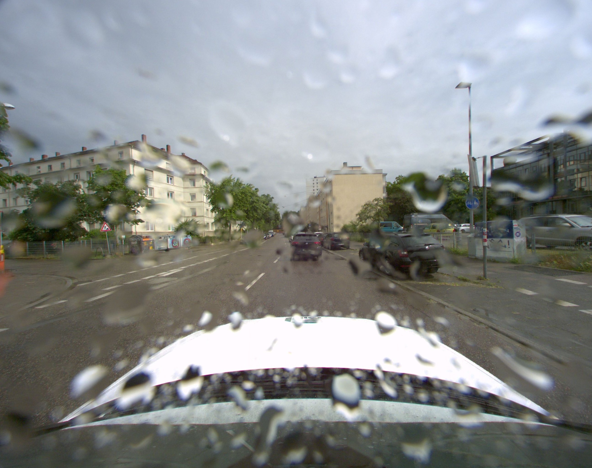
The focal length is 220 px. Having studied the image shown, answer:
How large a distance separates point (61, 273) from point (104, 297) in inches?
318

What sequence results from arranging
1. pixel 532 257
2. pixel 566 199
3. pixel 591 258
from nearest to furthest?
pixel 591 258 < pixel 532 257 < pixel 566 199

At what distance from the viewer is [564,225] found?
31.8 ft

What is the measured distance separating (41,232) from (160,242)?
11.5 meters

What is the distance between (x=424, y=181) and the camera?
73794 millimetres

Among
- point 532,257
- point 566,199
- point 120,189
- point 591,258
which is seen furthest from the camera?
point 566,199

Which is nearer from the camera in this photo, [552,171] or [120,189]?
[120,189]

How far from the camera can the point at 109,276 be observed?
28.9 feet

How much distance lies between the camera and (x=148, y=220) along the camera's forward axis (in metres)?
38.4

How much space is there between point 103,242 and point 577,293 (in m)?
38.0

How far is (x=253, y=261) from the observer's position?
38.8 ft

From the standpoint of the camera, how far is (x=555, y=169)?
39.3 m

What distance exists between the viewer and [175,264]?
37.6 ft

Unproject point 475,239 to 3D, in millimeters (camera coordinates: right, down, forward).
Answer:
(7951, 313, 10036)

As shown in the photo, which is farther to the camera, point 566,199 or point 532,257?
point 566,199

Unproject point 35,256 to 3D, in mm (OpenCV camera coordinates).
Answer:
(-25354, 2227, 21220)

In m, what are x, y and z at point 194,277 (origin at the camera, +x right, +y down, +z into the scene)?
(-3.77, 1.59, 7.90)

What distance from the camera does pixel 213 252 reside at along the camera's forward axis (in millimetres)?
18160

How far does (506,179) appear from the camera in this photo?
47479 millimetres

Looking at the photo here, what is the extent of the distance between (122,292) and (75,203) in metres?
25.0

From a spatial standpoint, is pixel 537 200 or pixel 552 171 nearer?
pixel 552 171

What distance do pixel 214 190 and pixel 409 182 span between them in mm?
48277

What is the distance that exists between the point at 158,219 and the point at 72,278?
35509mm
